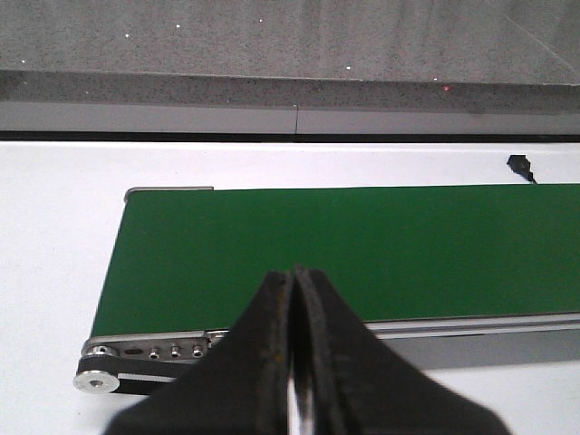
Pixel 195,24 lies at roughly 65.7 cm from the camera.
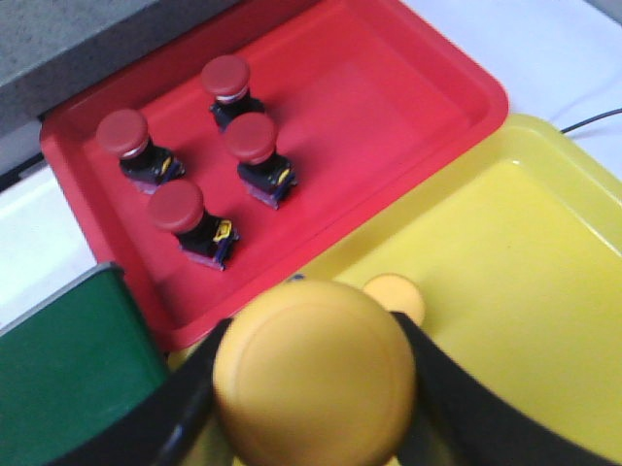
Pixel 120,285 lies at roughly 30.5 cm from the camera.
